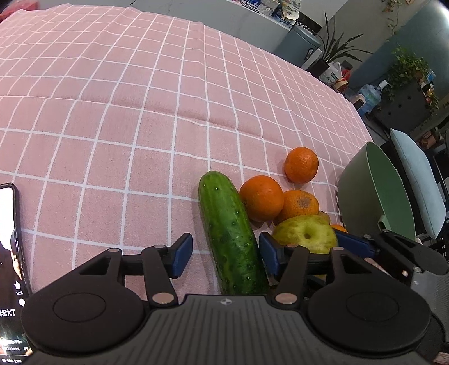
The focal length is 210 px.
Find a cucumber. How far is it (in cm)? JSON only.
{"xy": [229, 235], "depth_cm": 15.0}
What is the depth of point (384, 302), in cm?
4.6
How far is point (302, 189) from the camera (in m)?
0.26
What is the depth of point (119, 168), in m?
0.17
